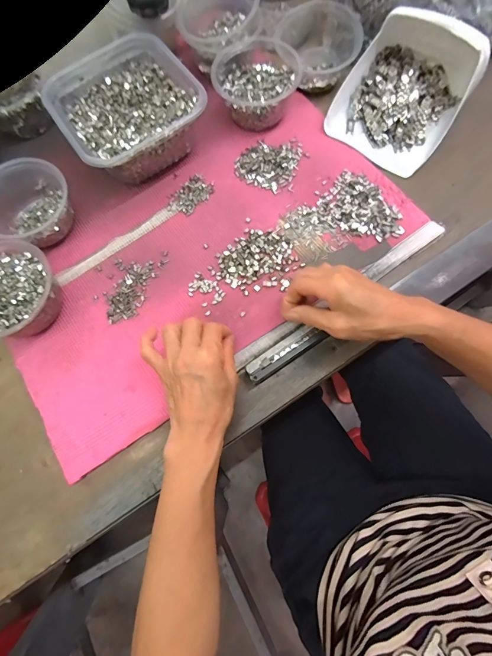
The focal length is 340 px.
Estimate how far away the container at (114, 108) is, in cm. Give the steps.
Endpoints: (73, 149), (189, 71)
Real size ≈ 18.9 cm
Size in the image = √((189 - 73)² + (149 - 71)²) = 140 px
Depth = focal length × real size / size in the image = 340 × 18.9 / 140 = 45.9 cm
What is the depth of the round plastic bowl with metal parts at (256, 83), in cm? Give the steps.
Endpoints: (256, 36), (256, 131)
Real size ≈ 13.2 cm
Size in the image = 131 - 36 = 95 px
Depth = focal length × real size / size in the image = 340 × 13.2 / 95 = 47.2 cm
